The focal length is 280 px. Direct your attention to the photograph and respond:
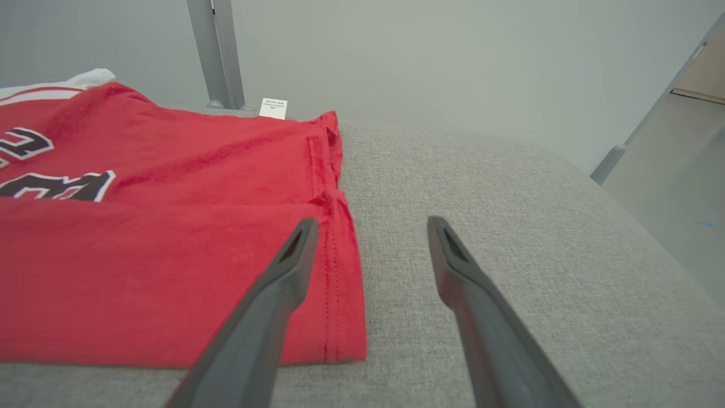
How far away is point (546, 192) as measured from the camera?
0.868 feet

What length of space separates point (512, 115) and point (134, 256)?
0.724 meters

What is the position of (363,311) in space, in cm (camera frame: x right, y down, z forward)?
(0.1, 5.2, 13.4)

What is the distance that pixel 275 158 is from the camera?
8.88 inches

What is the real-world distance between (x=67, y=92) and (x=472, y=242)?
14.62 inches

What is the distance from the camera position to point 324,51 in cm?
53.6

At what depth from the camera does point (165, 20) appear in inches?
19.45

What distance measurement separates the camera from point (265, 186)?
199mm

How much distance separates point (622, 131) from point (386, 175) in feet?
2.594

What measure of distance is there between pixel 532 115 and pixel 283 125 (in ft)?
2.044

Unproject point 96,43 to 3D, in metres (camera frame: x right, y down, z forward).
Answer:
(-0.512, -0.305, 0.510)

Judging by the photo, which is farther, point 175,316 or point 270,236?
point 270,236

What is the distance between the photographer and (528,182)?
27.5cm

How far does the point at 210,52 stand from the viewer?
1.758ft

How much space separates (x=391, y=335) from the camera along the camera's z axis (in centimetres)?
14.1

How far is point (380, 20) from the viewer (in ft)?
1.661

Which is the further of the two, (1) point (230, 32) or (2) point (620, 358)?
(1) point (230, 32)

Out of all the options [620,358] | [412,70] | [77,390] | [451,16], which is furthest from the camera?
[412,70]

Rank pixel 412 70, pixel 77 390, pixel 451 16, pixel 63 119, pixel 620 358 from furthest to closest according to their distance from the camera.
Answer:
pixel 412 70, pixel 451 16, pixel 63 119, pixel 620 358, pixel 77 390

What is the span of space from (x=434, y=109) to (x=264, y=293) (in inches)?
24.76

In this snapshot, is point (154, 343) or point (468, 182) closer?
point (154, 343)

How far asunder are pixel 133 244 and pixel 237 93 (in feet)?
1.734

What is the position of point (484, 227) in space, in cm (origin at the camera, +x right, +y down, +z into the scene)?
(9.2, 1.9, 21.1)
